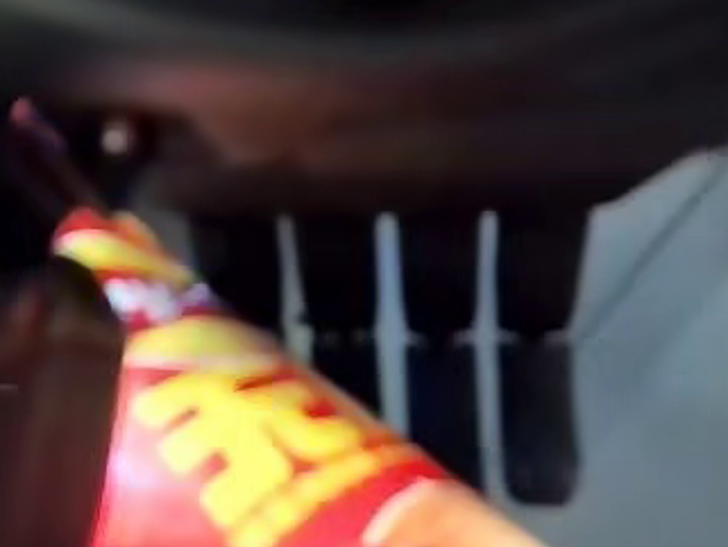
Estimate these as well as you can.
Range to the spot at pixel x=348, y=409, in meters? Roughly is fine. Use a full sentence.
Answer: The distance from the camera to the spot at pixel x=348, y=409 is 0.10 m.
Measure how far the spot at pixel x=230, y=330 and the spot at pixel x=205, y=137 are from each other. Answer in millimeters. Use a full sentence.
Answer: Between the spot at pixel x=230, y=330 and the spot at pixel x=205, y=137, the distance is 53 mm.
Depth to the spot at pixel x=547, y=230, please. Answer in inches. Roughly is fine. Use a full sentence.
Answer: In this image, the depth of the spot at pixel x=547, y=230 is roughly 4 in.
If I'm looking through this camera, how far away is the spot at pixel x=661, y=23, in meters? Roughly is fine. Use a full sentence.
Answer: The range from the camera to the spot at pixel x=661, y=23 is 0.05 m.
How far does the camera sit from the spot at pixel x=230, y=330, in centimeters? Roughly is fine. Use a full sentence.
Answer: The distance between the lens and the spot at pixel x=230, y=330 is 11 cm.
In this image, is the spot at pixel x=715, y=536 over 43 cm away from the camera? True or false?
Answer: False.
